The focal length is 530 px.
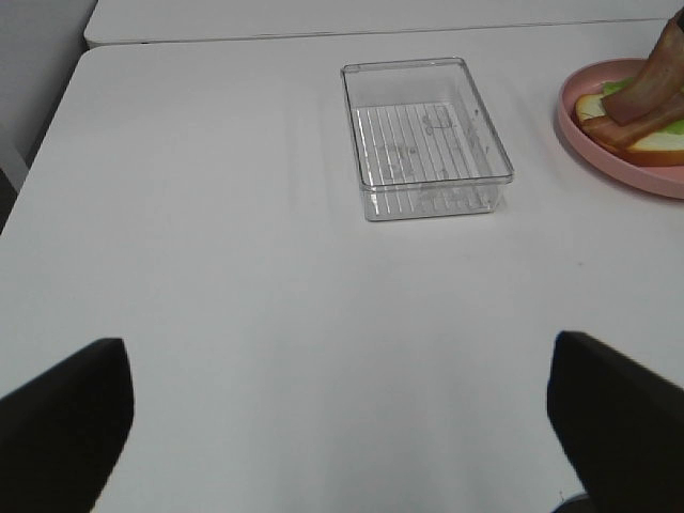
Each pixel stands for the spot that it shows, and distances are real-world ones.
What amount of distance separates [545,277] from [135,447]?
33.1 cm

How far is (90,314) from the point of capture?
41.7 cm

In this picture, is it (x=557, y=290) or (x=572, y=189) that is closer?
(x=557, y=290)

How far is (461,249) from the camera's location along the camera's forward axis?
456mm

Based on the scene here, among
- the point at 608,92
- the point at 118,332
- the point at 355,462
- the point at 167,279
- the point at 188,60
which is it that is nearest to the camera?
the point at 355,462

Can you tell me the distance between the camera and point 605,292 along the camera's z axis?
0.423 meters

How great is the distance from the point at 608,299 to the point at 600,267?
0.032 m

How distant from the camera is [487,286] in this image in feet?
1.406

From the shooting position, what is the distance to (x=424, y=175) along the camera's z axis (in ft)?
1.707

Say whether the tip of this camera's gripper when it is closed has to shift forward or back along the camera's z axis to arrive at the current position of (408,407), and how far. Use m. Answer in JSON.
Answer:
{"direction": "forward", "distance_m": 0.241}

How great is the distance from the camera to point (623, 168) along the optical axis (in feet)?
1.601

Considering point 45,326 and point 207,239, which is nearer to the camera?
point 45,326

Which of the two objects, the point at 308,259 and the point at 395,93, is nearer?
the point at 308,259

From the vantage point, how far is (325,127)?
57.0 centimetres

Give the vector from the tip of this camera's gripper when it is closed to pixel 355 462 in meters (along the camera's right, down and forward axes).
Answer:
(0.010, 0.115, 0.218)

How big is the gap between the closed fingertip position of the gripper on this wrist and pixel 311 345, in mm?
281

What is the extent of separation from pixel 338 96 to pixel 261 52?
0.444 feet

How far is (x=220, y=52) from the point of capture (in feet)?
2.200

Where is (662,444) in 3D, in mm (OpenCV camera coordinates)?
(51, 33, 84)

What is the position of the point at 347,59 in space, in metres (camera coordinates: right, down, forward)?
(0.010, -0.216, 0.657)

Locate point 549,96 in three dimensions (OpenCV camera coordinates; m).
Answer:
(0.237, -0.154, 0.598)

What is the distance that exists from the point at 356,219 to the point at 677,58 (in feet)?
1.042

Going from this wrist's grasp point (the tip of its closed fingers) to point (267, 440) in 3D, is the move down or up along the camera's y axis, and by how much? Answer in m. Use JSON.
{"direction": "down", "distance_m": 0.105}

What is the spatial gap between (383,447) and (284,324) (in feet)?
0.384

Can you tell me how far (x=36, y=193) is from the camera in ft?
1.665

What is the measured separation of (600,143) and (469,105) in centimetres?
13.0

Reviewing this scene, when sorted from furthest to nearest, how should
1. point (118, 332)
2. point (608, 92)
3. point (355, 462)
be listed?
point (608, 92), point (118, 332), point (355, 462)
